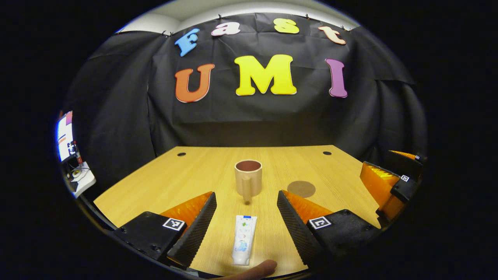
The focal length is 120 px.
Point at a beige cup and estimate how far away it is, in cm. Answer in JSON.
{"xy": [248, 167], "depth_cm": 32.4}
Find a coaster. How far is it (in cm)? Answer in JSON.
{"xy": [301, 188], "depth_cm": 31.3}
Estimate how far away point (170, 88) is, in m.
0.628
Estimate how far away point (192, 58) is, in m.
0.581
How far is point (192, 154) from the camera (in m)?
0.600
